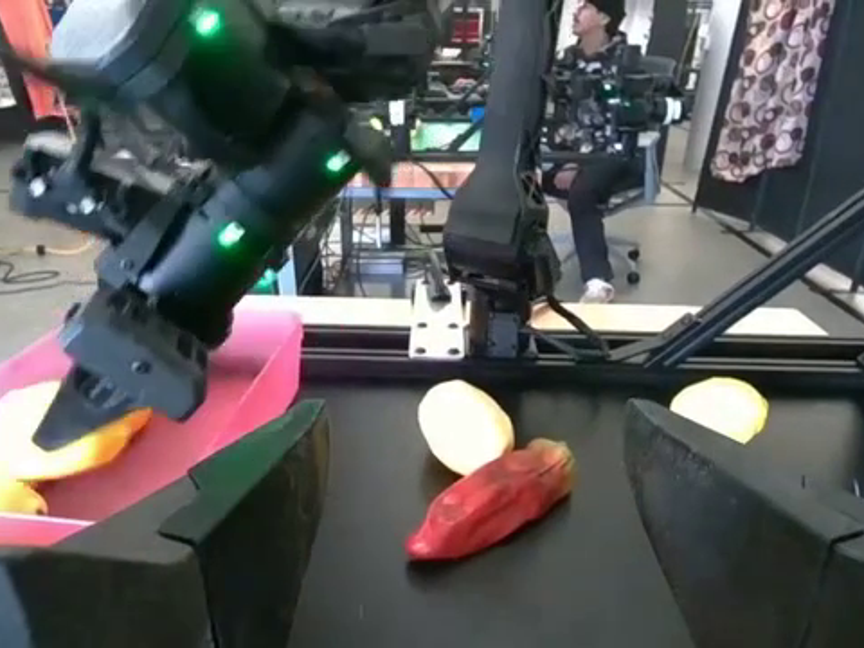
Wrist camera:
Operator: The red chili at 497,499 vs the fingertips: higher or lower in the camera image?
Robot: Lower.
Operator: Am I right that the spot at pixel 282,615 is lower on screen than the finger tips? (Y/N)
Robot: Y.
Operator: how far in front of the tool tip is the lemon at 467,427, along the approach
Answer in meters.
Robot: 0.249 meters.
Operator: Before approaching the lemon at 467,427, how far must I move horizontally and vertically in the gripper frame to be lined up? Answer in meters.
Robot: Right by 0.014 meters, down by 0.141 meters.
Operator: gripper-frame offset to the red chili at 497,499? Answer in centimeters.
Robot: Right by 2.9 centimeters, down by 15.6 centimeters, forward by 19.1 centimeters.
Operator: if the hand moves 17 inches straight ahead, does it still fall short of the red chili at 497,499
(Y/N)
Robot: N.
